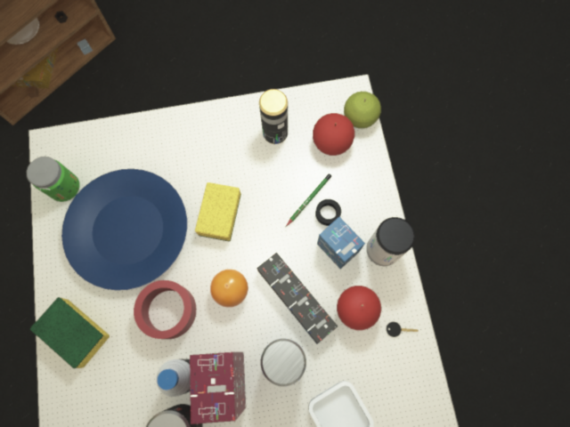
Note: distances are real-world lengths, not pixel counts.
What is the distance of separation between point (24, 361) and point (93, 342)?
3.601ft

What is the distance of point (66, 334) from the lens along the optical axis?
2.825ft

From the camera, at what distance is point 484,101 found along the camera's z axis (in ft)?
6.54

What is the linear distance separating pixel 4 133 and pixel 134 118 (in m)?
1.27

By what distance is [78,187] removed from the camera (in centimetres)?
97.0

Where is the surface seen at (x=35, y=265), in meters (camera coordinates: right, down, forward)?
(-0.482, 0.101, 0.936)

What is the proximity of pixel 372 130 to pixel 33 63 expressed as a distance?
148.1 cm

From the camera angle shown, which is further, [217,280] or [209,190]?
[209,190]

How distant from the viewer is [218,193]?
0.93m

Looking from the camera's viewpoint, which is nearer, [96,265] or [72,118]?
[96,265]

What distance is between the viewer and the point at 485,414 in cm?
166.4

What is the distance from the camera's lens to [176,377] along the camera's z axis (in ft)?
2.41

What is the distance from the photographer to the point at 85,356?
85.1 cm

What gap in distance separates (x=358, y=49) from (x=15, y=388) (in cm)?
186.0

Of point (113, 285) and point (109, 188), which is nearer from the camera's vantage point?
point (113, 285)

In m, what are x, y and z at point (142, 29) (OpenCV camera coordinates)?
(-0.622, -0.800, 2.110)

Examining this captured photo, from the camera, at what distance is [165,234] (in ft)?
3.10
